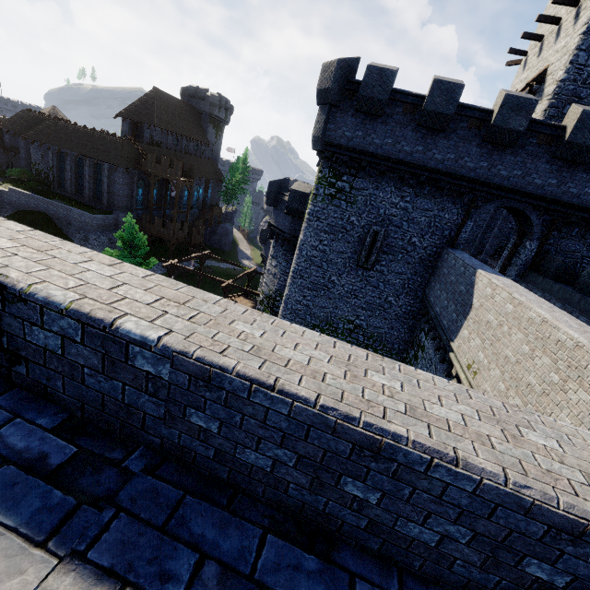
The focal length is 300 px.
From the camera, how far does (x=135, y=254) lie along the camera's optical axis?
25.3 metres

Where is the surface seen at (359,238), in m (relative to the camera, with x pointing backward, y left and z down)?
(-16.67, -3.62, -3.20)

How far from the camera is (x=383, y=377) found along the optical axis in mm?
2305

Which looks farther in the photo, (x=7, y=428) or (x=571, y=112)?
(x=571, y=112)

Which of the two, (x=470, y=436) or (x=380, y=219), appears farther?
(x=380, y=219)

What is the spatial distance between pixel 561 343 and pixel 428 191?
1165cm

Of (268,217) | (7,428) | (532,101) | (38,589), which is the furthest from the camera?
(268,217)

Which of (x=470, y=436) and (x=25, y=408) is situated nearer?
(x=470, y=436)

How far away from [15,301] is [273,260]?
879 inches

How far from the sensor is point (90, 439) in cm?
233

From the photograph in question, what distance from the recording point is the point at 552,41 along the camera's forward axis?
18.6m

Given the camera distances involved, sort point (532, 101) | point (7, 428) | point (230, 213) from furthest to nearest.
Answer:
point (230, 213) → point (532, 101) → point (7, 428)

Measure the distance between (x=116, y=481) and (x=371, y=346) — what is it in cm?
1747

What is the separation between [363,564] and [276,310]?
22.3 meters

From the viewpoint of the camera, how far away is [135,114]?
1762 inches

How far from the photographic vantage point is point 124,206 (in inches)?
1592

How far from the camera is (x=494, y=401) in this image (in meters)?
2.41

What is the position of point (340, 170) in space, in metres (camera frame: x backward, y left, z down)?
(-15.72, -2.43, -6.66)

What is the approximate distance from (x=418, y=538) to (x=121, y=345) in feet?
7.82

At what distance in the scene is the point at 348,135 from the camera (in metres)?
14.9

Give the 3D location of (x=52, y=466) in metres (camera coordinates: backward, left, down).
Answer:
(-2.07, 1.71, 1.21)

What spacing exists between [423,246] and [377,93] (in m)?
7.73

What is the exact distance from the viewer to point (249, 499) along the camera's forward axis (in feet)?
7.25
